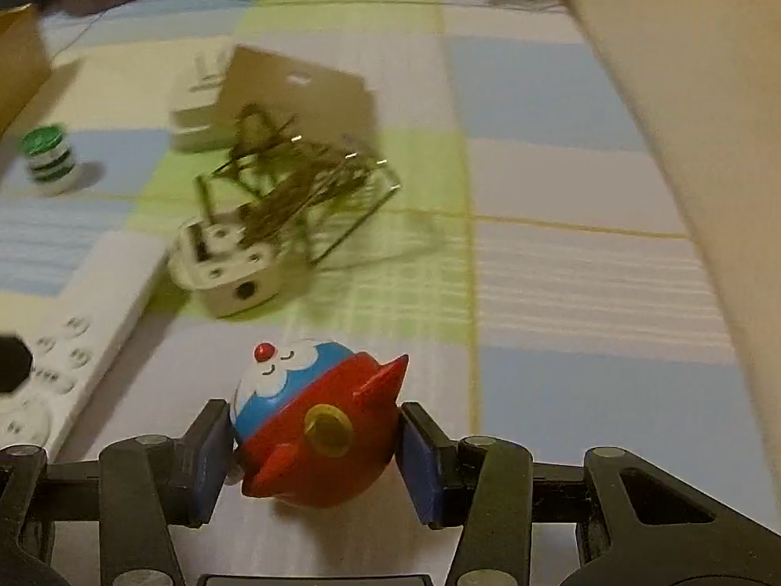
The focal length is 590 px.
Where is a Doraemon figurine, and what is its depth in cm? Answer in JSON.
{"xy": [313, 405], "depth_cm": 12.2}
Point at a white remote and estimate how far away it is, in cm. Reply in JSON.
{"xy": [100, 306], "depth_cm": 23.4}
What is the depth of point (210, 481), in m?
0.107
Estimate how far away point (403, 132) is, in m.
0.332
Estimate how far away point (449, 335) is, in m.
0.229
